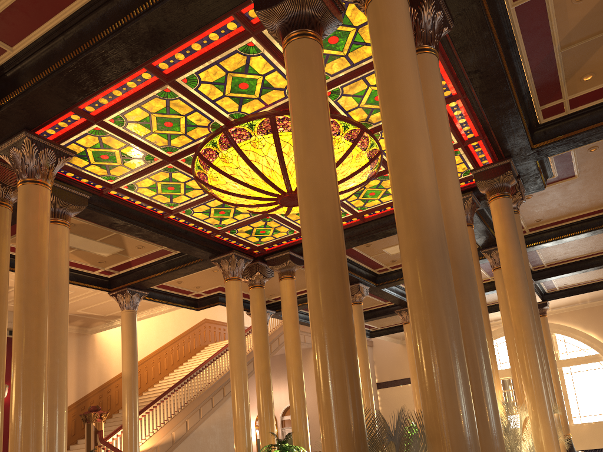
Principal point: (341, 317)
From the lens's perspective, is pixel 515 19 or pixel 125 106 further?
pixel 125 106

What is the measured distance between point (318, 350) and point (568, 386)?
21.8 meters

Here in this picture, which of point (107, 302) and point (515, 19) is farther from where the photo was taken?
point (107, 302)

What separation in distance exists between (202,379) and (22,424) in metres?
12.0

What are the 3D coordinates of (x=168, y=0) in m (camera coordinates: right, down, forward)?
(-1.60, -2.84, 4.60)

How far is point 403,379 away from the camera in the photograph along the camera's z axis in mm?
26730

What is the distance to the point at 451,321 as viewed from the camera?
11.6 ft

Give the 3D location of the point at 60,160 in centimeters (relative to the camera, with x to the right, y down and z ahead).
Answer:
(-358, -199, 648)

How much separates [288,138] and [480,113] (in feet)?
9.09

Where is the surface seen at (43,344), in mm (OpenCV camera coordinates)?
(-3434, 310, 5907)

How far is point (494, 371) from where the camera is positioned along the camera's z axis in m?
8.78

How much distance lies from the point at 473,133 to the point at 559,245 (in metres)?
7.30

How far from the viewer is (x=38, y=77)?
17.7ft

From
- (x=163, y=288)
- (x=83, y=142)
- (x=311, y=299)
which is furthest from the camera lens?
(x=163, y=288)

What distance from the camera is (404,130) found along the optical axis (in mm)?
3830

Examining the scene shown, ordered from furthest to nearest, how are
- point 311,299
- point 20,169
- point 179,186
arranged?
point 179,186
point 20,169
point 311,299

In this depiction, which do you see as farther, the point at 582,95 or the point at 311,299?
the point at 582,95

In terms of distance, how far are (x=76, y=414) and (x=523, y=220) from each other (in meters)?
14.1

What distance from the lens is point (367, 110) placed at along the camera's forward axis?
7.01 metres

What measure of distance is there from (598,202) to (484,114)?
225 inches

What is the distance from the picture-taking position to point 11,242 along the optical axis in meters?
9.68

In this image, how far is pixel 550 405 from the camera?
759 centimetres

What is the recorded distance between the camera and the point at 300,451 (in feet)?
31.3
